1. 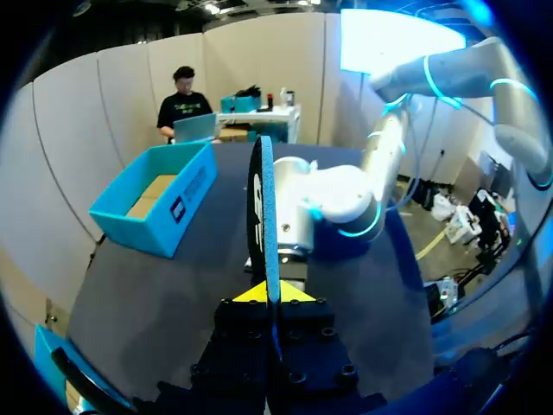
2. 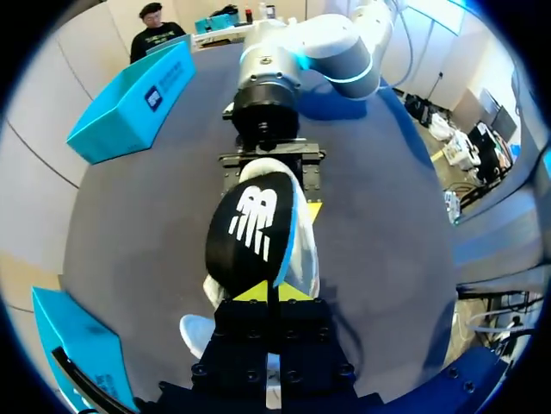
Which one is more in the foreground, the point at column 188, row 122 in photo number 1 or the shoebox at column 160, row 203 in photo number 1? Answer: The shoebox at column 160, row 203 in photo number 1
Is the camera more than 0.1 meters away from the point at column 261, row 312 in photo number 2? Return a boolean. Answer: False
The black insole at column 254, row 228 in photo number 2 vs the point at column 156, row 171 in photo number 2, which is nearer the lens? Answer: The black insole at column 254, row 228 in photo number 2
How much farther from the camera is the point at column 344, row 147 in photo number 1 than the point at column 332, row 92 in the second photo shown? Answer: 1.649 meters
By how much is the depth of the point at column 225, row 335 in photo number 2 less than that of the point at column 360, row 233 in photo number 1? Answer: 0.251 meters
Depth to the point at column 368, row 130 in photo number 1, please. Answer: 1.740 meters
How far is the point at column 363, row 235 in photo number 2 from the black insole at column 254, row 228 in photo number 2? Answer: 0.196 meters
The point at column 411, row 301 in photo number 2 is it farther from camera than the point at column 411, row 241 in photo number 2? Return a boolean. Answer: False
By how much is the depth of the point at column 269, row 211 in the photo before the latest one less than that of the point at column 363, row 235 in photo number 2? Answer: 0.146 meters
